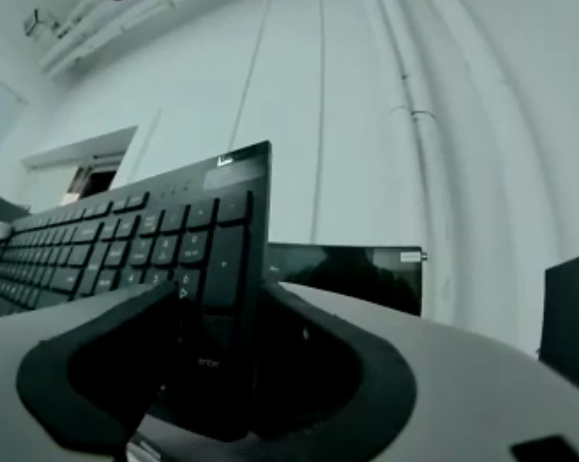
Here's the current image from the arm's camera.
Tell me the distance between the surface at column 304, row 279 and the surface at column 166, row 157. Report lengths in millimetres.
approximately 822 mm

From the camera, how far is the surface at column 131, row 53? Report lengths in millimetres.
approximately 1630 mm

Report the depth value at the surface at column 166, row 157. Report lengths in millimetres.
approximately 929 mm

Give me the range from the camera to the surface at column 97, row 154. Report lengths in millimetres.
approximately 1429 mm

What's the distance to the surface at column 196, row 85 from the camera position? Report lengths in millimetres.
approximately 1046 mm

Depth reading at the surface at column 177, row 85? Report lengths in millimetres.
approximately 1108 mm

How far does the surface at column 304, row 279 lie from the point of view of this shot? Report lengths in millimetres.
approximately 362 mm

